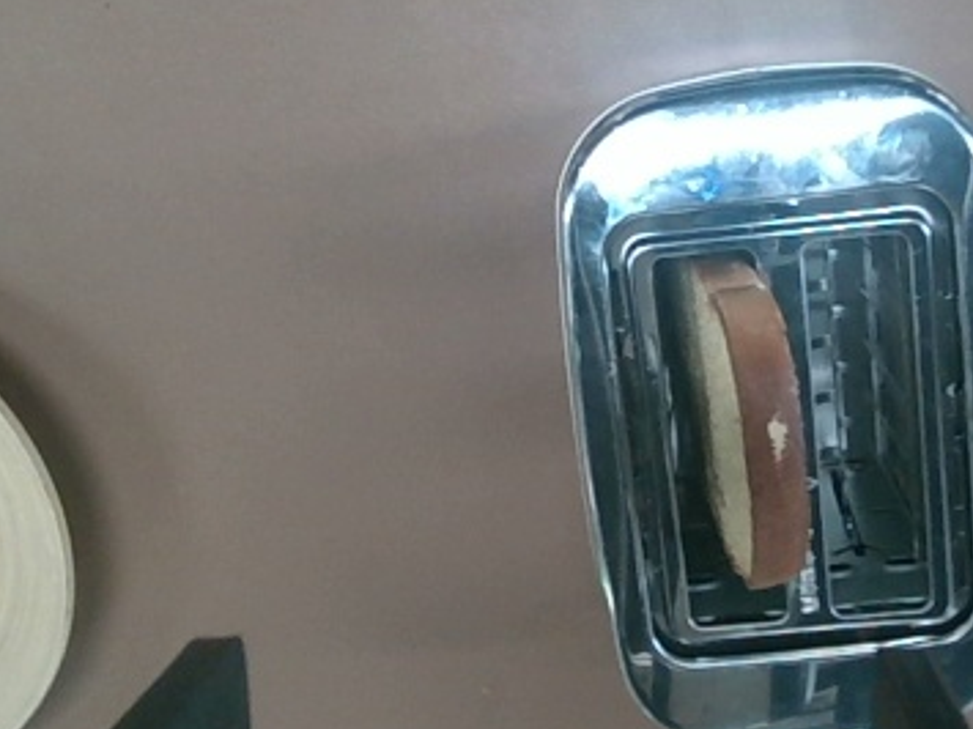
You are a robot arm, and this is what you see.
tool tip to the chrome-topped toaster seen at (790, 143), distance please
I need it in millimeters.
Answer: around 228 mm
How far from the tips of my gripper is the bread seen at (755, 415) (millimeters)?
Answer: around 166 mm
